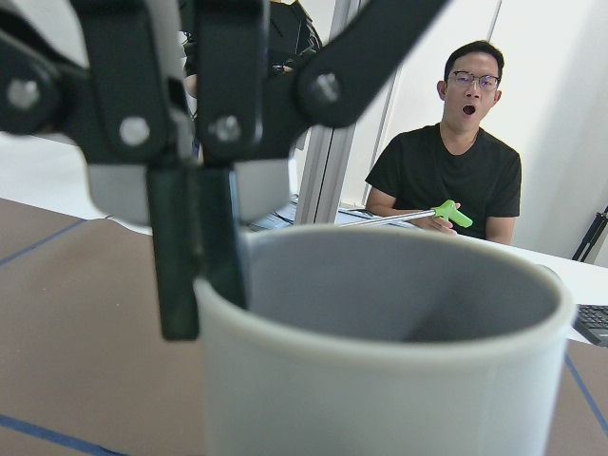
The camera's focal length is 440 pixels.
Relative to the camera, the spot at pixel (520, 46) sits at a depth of 2.25 metres.
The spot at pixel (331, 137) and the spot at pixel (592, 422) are 0.48 metres apart.
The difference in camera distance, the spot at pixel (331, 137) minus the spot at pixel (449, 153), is -0.86 metres.
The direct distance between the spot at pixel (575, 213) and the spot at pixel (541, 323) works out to 2.78 metres.
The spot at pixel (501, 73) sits 1.37 metres from the camera.
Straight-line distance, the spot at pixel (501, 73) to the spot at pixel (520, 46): 1.10 metres.
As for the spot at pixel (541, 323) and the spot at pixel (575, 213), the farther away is the spot at pixel (575, 213).
